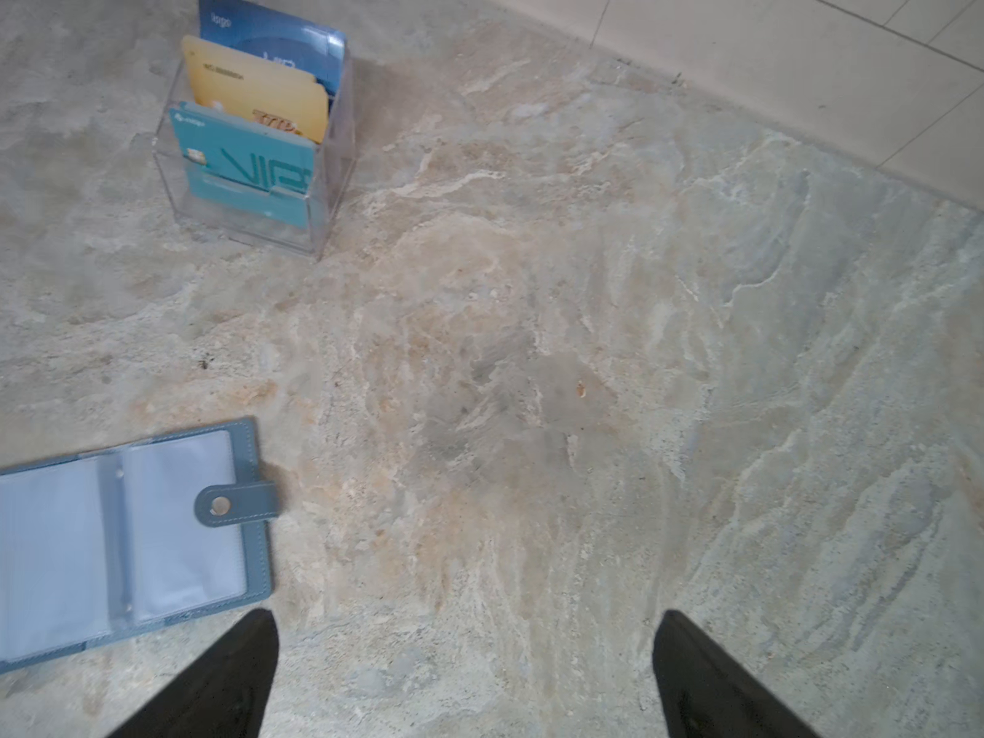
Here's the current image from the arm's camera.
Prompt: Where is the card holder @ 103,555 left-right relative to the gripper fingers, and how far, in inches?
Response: Left by 8in

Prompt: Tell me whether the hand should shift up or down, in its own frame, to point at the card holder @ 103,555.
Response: Down

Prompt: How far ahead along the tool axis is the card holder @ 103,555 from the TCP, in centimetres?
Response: 11cm

